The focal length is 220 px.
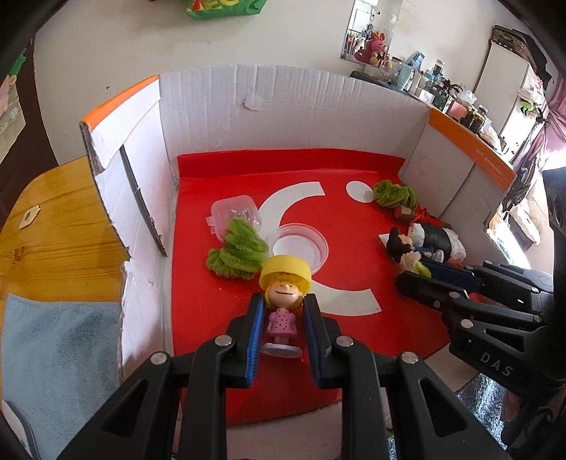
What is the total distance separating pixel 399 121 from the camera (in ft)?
0.606

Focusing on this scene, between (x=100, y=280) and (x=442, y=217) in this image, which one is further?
(x=442, y=217)

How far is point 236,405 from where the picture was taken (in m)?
0.088

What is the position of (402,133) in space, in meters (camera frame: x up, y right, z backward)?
(0.128, 0.136, -0.197)

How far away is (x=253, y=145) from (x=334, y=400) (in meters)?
0.204

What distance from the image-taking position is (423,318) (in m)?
0.132

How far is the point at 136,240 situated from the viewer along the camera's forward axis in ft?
0.322

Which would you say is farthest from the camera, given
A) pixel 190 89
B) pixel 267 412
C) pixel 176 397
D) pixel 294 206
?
pixel 294 206

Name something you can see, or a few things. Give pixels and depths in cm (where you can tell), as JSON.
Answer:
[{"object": "pink dress", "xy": [281, 318], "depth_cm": 11.1}, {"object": "red mat", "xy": [219, 300], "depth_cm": 12.7}, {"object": "wooden table", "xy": [53, 230]}]

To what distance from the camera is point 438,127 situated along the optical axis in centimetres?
16.8

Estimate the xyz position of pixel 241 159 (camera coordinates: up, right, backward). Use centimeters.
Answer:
(8.0, -3.9, -18.7)

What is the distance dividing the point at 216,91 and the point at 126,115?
0.090 meters

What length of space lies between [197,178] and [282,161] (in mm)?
83

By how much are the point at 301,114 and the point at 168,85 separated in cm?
11.8

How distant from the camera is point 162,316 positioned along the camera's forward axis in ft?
0.373

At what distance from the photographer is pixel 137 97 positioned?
0.078 m

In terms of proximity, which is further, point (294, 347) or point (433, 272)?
point (433, 272)

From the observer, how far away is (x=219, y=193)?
183mm
